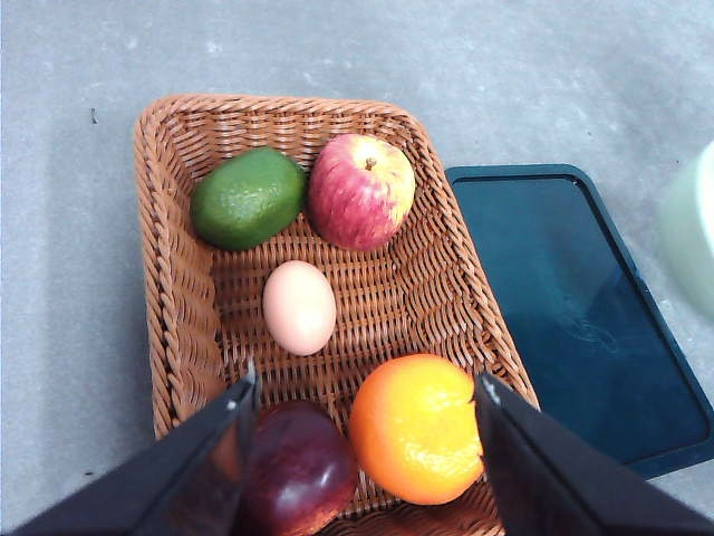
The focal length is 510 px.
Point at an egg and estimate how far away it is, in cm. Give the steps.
Pixel: (299, 308)
Edge pixels: (300, 260), (300, 355)
Apparent size = 355 - 260 = 95 px
True size ≈ 5.9 cm
Distance from the camera = focal length · true size / apparent size = 510 · 5.9 / 95 = 31.7 cm
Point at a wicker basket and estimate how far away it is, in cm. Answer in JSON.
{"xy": [167, 290], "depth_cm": 26.1}
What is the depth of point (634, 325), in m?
0.420
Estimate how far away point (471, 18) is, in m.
0.595
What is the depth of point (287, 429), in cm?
23.9
